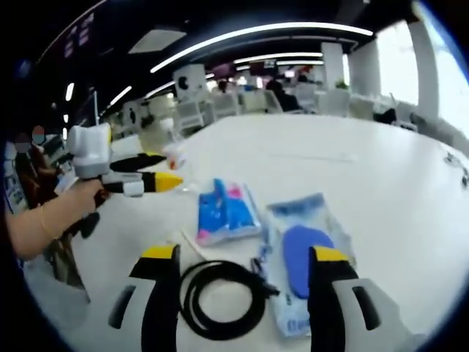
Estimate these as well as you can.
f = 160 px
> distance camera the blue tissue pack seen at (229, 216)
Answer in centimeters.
23.8cm
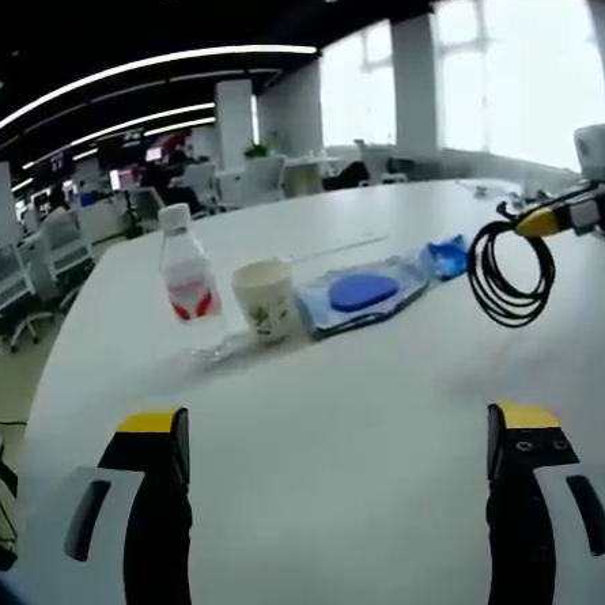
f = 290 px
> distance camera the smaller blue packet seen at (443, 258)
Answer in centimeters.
49.1cm
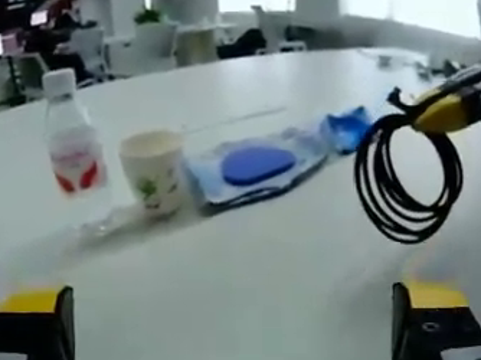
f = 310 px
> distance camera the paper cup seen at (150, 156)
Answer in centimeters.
29.4cm
